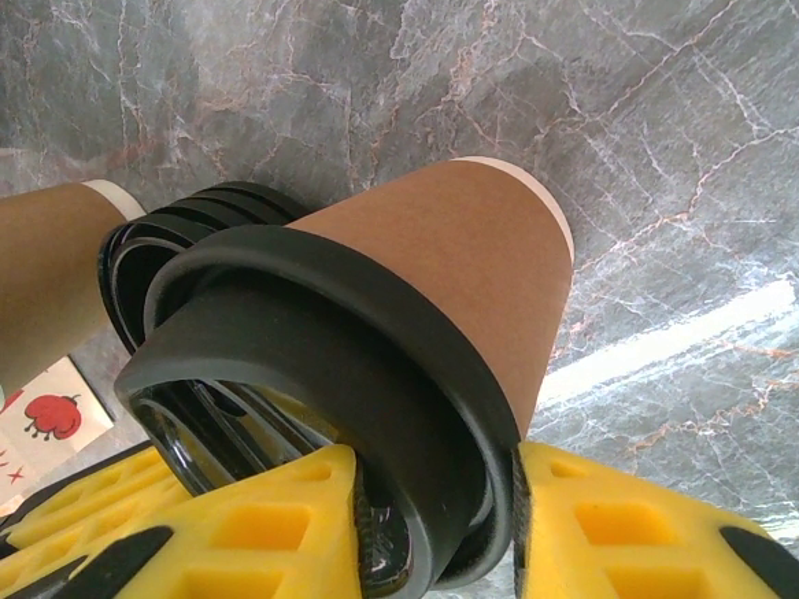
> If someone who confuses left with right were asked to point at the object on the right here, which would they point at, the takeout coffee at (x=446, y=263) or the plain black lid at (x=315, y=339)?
The plain black lid.
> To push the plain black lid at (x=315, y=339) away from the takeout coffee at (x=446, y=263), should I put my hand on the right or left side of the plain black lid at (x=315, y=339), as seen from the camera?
Right.
